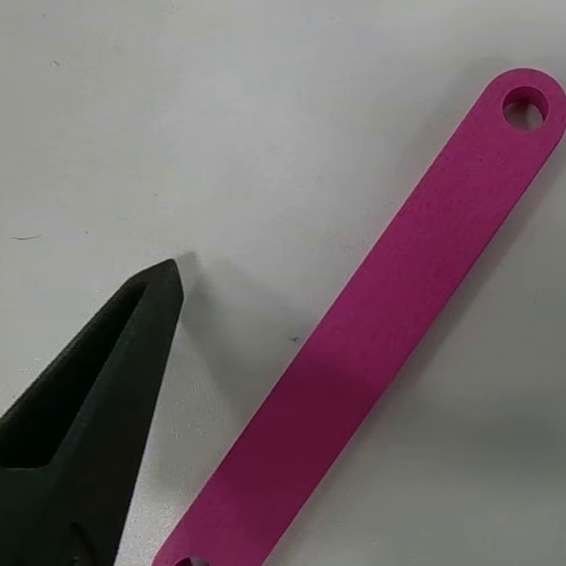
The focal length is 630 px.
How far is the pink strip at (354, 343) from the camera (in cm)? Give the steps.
Actual size: about 1.7 cm
Edges: (321, 320), (396, 373)
Apparent size = sqrt((396 - 321)^2 + (373 - 320)^2) = 92 px
Distance = focal length * actual size / apparent size = 630 * 1.7 / 92 = 11.6 cm
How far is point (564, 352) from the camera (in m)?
0.122
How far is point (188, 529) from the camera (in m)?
0.116
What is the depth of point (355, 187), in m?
0.128
